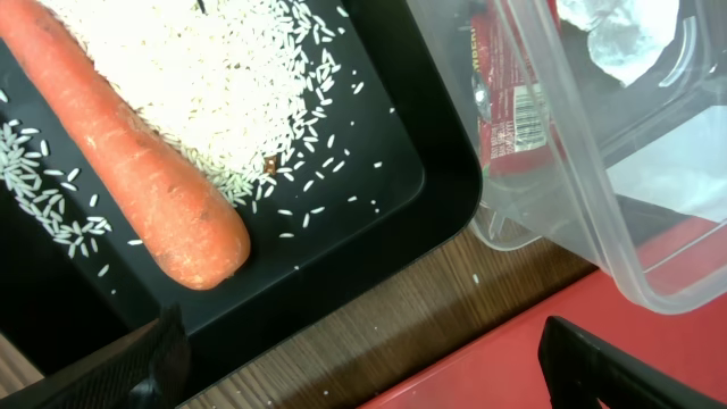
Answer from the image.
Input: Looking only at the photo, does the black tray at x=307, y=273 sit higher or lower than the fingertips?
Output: Higher.
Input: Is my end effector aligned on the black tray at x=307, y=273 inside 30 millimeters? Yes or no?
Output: no
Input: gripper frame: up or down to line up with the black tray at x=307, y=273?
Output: Down.
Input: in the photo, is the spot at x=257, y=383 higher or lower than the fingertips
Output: Lower.
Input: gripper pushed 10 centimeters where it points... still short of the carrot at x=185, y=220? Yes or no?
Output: no
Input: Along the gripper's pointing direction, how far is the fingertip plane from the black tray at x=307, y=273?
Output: Roughly 8.0 centimeters.
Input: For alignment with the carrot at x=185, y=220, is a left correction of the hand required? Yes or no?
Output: yes
